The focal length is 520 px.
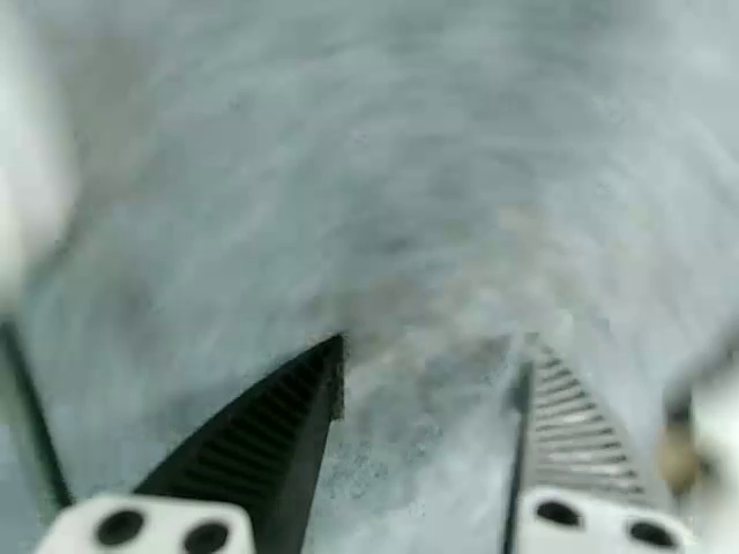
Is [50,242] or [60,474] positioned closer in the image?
[50,242]

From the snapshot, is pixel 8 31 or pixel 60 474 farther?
pixel 60 474

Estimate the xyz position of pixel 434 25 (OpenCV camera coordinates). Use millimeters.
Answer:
(12, -45, 93)

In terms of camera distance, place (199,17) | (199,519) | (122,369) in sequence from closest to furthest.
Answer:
(199,519)
(199,17)
(122,369)

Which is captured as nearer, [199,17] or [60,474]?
[199,17]

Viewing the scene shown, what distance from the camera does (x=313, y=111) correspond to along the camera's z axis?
0.327 ft

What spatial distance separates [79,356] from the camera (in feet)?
0.384

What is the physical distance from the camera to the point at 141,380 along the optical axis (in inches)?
4.75

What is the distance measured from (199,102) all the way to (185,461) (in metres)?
0.064

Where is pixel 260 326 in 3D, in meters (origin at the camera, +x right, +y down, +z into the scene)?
(-0.024, 0.011, 0.117)

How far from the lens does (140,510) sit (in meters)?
0.072

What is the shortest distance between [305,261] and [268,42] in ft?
0.141

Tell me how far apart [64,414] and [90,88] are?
74 mm

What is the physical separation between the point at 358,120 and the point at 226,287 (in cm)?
4.5

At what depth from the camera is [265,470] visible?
3.30 inches

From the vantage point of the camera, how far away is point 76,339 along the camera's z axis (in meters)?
0.116

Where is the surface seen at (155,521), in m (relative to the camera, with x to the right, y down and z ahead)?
(-0.028, 0.032, 0.070)

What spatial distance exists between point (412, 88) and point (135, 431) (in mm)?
100

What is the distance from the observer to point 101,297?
0.113 metres

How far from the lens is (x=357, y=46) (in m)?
0.094

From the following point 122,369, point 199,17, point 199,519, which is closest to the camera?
point 199,519

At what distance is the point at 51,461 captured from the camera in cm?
12.6

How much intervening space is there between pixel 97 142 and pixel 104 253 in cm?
2.3
